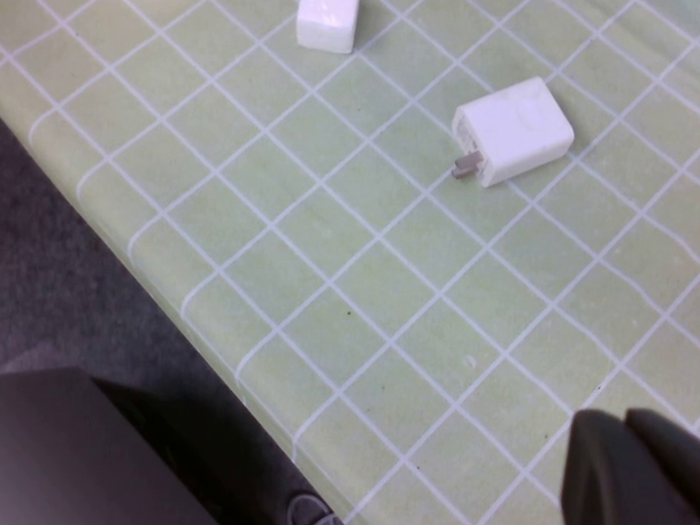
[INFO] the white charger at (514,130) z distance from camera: 39 cm.
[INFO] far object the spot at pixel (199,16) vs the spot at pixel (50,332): The spot at pixel (50,332).
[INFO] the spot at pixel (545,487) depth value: 35 cm.
